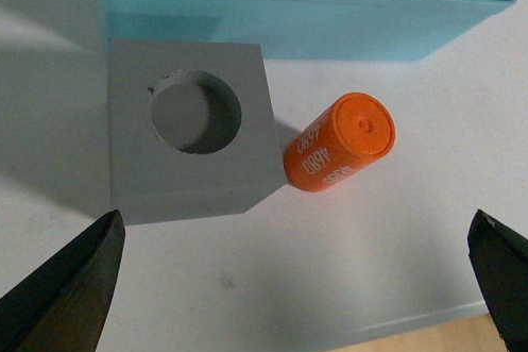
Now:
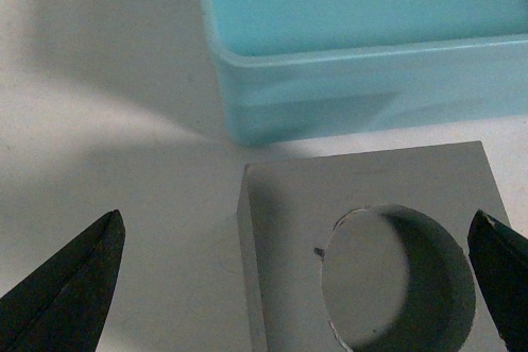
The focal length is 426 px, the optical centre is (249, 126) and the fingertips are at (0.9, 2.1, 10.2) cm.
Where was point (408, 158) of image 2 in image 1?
[213, 47]
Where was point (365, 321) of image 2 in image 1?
[178, 136]
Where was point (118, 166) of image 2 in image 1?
[14, 62]
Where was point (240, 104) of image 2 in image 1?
[111, 10]
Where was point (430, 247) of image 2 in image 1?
[223, 102]
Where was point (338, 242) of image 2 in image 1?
[167, 95]
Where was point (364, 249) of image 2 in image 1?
[183, 101]
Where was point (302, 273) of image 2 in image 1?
[138, 99]
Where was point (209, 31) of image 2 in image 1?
out of view
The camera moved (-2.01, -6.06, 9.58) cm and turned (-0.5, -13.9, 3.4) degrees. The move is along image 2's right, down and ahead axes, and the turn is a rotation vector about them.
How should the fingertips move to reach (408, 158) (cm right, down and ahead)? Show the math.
Same point in image 1: (213, 47)
Lens distortion: small
Corrected for the turn = (213, 47) rotated by (0.5, 13.9, -3.4) degrees = (312, 42)
Parallax in y = 42 - 158 = -116 px
Pixels from centre = 42 - 126 = -84 px
Depth = (focal length × move down - pixels from centre × move ahead) / parallax = (426 × (-6.06) - (-84) × 9.58) / (-116) = (-2581.56 - (-804.72)) / (-116) = -1776.84 / (-116) = 15.3 cm
Right of the camera = (x - centre x) × depth / focal length = (408 - 249) × 15.3 / 426 = 5.7 cm
Down from the camera = (y - centre y) × depth / focal length = (158 - 126) × 15.3 / 426 = 1.1 cm
Offset = (right, down, depth) - fingertips = (5.7, 1.1, 15.3) - (0.9, 2.1, 10.2) = (4.8, -1.0, 5.1) cm
Between the fingers? no
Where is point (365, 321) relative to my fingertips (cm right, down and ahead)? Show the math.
Same point in image 1: (178, 136)
Lens distortion: small
Corrected for the turn = (178, 136) rotated by (0.5, 13.9, -3.4) degrees = (283, 133)
Parallax in y = 133 - 321 = -188 px
Pixels from centre = 133 - 126 = 7 px
Depth = (focal length × move down - pixels from centre × move ahead) / parallax = (426 × (-6.06) - 7 × 9.58) / (-188) = (-2581.56 - 67.06) / (-188) = -2648.62 / (-188) = 14.1 cm
Right of the camera = (x - centre x) × depth / focal length = (365 - 249) × 14.1 / 426 = 3.8 cm
Down from the camera = (y - centre y) × depth / focal length = (321 - 126) × 14.1 / 426 = 6.5 cm
Offset = (right, down, depth) - fingertips = (3.8, 6.5, 14.1) - (0.9, 2.1, 10.2) = (2.9, 4.4, 3.9) cm
Between the fingers? no
